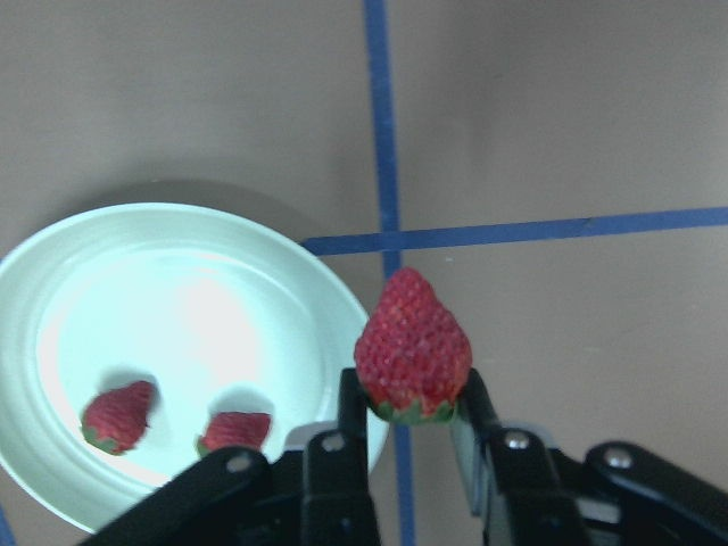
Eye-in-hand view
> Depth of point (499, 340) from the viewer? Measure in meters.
The depth is 0.288 m.
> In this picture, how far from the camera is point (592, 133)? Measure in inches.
Somewhere near 9.8 in.
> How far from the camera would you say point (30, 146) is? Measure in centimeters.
Depth: 23.1 cm.
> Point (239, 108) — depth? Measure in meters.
About 0.232 m.
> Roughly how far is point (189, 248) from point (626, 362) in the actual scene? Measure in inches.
approx 9.5 in
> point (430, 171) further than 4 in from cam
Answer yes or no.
yes
